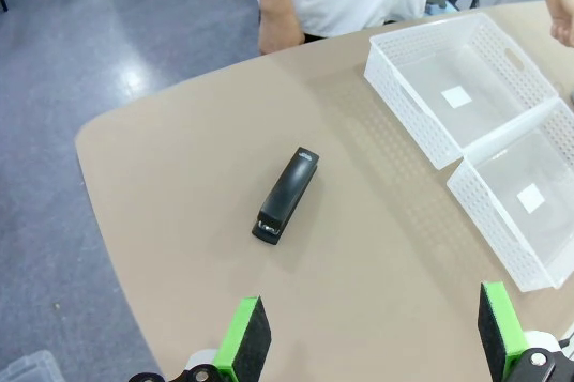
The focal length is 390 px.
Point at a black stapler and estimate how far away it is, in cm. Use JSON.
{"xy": [277, 207], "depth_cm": 40.9}
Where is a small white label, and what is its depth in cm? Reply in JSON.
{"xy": [530, 196], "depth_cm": 57.1}
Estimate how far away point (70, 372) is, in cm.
97.0
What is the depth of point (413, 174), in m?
0.535
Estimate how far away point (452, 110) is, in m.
0.606
